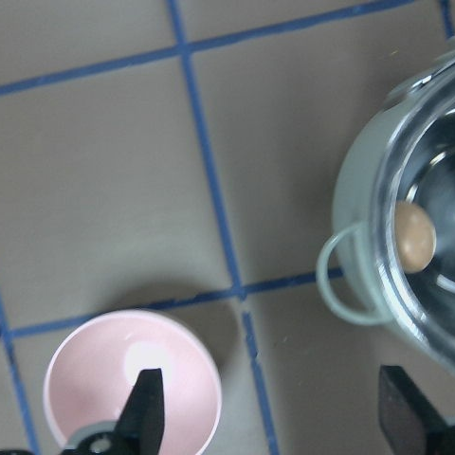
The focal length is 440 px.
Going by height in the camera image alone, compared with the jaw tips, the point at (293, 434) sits lower.
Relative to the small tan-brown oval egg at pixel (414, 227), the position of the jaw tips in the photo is lower.
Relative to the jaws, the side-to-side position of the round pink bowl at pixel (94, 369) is 14.4 cm left.
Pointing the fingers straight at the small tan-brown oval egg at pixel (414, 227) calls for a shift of 12.9 cm right and 3.7 cm up.
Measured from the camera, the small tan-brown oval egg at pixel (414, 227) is 35.0 cm away.
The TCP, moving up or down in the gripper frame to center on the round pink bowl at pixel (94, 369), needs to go 10.0 cm down.
